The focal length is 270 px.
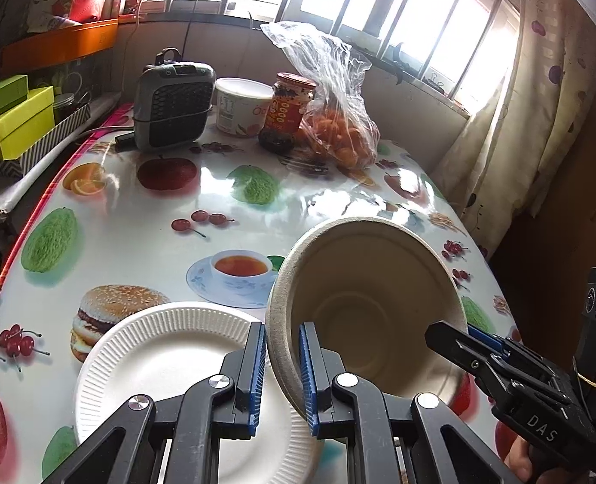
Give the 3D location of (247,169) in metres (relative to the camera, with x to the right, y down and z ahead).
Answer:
(-0.073, -0.107, 0.374)

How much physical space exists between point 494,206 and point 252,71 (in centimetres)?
70.8

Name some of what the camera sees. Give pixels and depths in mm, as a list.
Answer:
- beige paper bowl [367, 301]: 180 mm
- table [131, 215]: 250 mm
- red-lidded jar [287, 108]: 379 mm
- small grey heater [172, 103]: 289 mm
- white tub [240, 105]: 392 mm
- white ribbed paper plate [178, 373]: 165 mm

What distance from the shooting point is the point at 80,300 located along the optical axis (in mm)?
170

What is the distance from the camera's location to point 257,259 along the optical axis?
26.8cm

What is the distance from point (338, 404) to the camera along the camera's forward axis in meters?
0.07

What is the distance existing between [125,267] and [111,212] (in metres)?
0.08

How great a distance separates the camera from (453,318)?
150mm

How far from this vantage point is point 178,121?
1.044 ft

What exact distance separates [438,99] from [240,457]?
919 mm

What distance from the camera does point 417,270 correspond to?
16.8 centimetres

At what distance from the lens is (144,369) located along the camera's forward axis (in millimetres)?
156

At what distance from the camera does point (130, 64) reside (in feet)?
1.49

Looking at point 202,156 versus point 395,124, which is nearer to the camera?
point 202,156

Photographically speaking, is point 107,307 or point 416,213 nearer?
point 107,307

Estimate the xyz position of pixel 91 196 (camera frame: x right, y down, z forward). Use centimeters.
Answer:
(-24.8, -6.2, 24.7)

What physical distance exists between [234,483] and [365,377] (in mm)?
123

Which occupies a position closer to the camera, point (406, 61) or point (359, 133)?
point (359, 133)
